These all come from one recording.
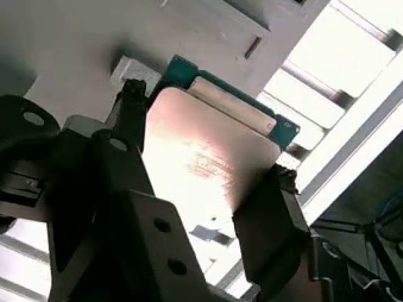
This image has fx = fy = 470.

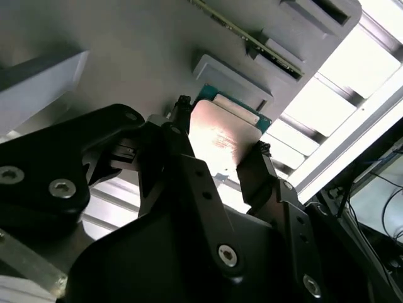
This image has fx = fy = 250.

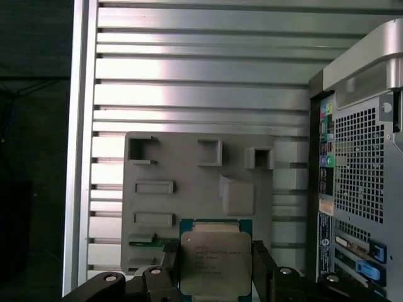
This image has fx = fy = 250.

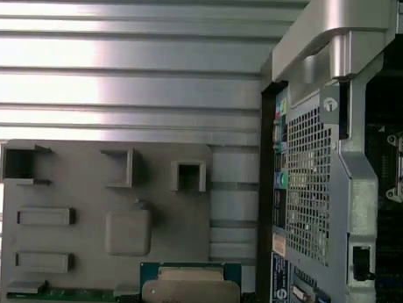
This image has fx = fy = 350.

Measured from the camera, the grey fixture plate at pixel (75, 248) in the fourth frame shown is 35 cm away.
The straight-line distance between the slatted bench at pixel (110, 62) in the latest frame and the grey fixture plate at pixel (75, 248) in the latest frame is 20 cm.
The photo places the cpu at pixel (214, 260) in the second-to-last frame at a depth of 15 cm.
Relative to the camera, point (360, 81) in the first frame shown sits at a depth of 27 cm.
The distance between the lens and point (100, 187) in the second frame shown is 25 cm.
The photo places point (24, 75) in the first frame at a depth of 25 cm.
